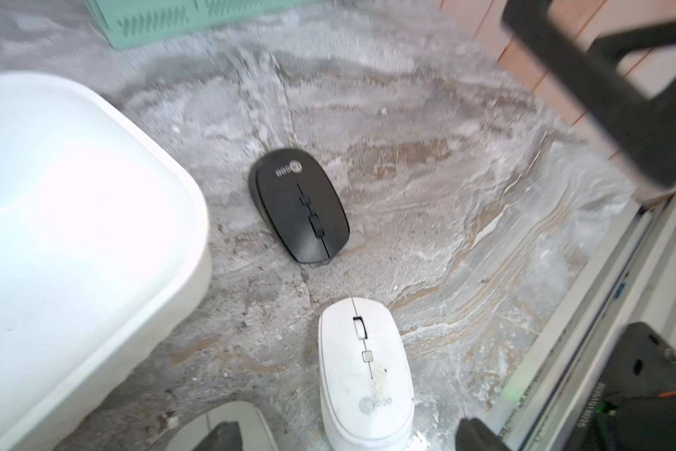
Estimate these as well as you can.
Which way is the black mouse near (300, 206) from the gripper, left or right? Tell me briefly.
Going by the photo, left.

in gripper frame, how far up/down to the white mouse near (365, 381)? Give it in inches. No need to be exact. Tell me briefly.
It's 2 in down in the gripper's frame.

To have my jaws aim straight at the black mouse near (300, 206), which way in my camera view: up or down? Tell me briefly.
Move the hand up.

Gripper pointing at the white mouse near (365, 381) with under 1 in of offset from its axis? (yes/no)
No.

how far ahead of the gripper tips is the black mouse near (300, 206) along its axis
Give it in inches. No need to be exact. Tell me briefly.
6 in forward.

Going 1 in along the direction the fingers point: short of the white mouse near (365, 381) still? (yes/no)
Yes.

